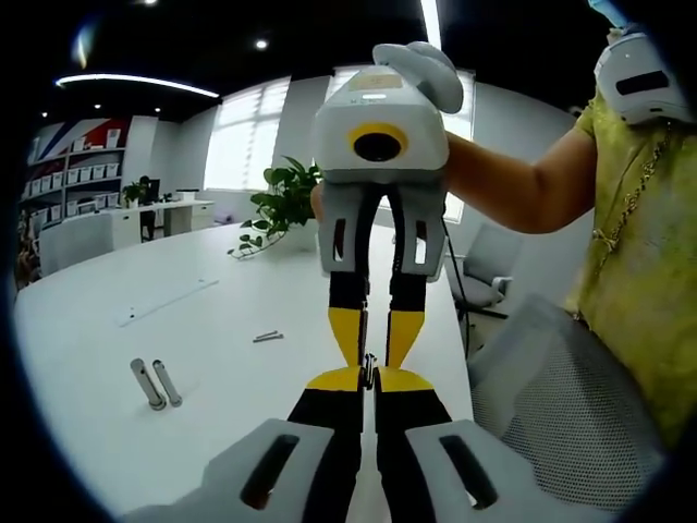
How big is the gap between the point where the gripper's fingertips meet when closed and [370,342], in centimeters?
27.1

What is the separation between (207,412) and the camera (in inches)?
6.84

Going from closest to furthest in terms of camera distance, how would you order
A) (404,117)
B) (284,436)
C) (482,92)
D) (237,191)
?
(284,436)
(404,117)
(482,92)
(237,191)

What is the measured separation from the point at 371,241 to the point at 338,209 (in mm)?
1109

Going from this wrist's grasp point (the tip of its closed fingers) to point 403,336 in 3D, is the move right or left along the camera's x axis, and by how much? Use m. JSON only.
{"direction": "right", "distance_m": 0.023}

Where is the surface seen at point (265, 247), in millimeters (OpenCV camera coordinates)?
(-375, -68, 807)

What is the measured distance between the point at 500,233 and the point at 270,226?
5.682 feet

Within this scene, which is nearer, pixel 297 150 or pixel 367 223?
pixel 367 223

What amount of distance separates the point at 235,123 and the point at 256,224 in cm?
356.5

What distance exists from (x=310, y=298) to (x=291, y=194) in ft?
1.392

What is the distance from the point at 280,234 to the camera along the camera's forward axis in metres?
0.758

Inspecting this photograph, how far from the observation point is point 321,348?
1.126 feet

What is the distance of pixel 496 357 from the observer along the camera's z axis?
29.2cm

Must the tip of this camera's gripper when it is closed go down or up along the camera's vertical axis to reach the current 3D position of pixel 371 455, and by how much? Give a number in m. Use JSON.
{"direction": "down", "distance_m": 0.134}

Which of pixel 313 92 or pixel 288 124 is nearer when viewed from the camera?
pixel 313 92

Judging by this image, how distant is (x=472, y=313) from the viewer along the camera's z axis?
220.2 cm

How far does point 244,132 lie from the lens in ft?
9.309

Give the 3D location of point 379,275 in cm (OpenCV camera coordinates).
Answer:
(4.6, 2.9, 72.3)

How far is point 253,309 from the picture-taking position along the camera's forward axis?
40.8 centimetres

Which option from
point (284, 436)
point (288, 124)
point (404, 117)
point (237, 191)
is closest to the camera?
point (284, 436)

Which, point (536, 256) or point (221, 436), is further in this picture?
point (536, 256)

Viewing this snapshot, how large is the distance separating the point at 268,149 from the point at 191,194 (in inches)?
58.38

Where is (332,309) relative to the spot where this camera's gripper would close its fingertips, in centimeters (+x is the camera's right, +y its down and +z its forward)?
(-2.6, -2.7, 4.4)

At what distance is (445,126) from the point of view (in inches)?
79.42

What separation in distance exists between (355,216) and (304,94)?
10.634ft

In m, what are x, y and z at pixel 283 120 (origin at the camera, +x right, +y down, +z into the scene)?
(-1.104, -1.975, 2.533)

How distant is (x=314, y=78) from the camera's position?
2.260m
